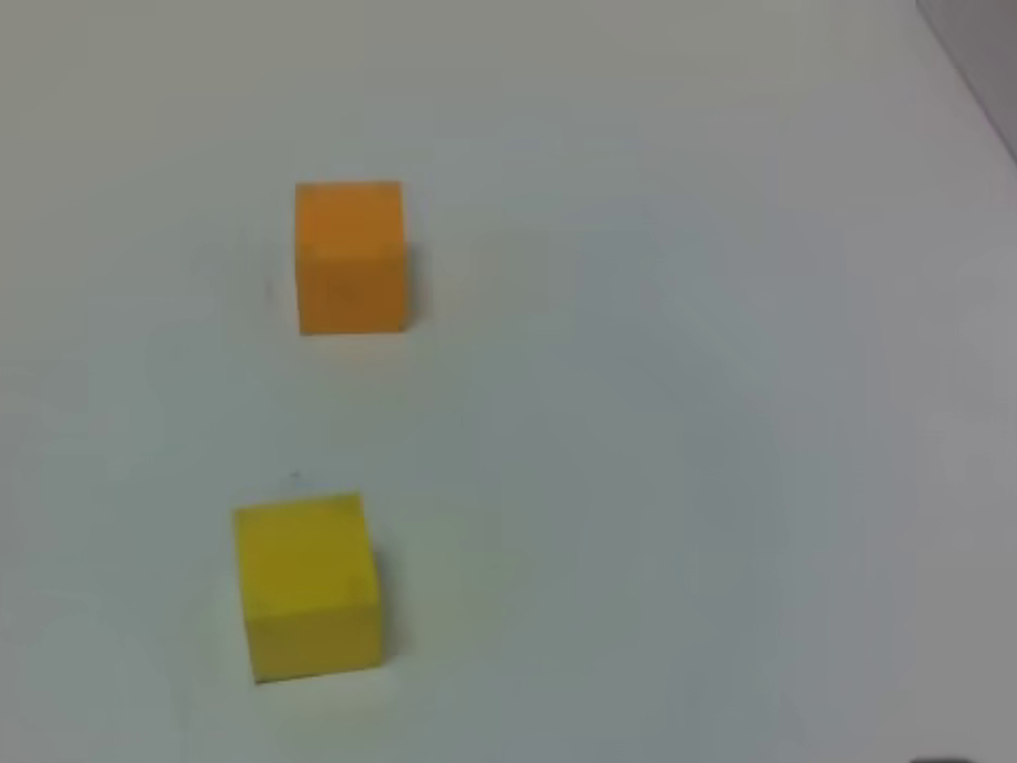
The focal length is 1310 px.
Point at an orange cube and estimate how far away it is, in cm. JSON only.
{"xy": [347, 257], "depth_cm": 46.9}
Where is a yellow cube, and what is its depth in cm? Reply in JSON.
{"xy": [311, 585], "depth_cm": 38.2}
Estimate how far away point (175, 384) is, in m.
0.487
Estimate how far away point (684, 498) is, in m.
0.457
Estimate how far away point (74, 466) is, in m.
0.462
